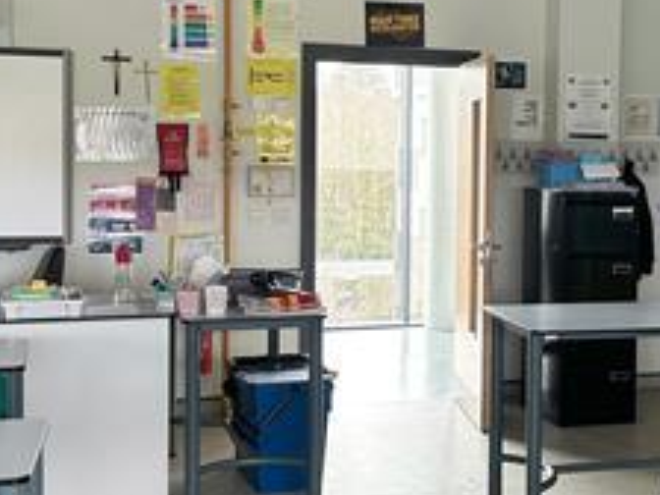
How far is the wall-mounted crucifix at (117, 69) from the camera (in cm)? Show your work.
Edge pixels: (104, 54), (120, 97)
Physical size ≈ 25.7 cm
Apparent size = sqrt((120 - 104)^2 + (97 - 54)^2) = 46 px
Focal length ≈ 1180 px
Distance = focal length * physical size / apparent size = 1180 * 25.7 / 46 = 659.3 cm
